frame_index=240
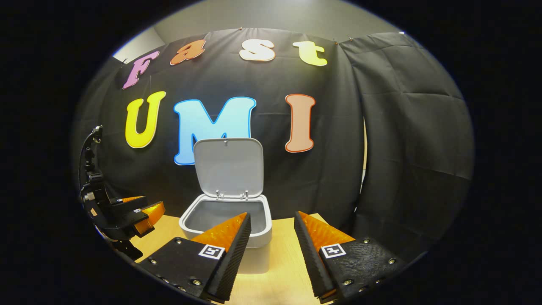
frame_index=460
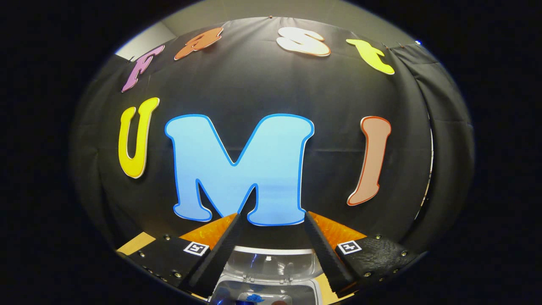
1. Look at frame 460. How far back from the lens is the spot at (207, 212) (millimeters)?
269
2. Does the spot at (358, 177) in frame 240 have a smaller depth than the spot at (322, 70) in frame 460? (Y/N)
N
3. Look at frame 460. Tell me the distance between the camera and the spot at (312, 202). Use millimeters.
292
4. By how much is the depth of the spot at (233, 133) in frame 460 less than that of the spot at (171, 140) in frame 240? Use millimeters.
171
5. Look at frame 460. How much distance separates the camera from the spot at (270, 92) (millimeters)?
270
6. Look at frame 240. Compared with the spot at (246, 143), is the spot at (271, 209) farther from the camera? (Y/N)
Y
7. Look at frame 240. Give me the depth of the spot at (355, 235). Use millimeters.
537
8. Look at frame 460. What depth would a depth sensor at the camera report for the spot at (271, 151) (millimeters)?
264
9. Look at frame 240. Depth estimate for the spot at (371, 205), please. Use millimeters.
501
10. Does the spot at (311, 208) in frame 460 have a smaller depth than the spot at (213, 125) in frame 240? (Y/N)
Y
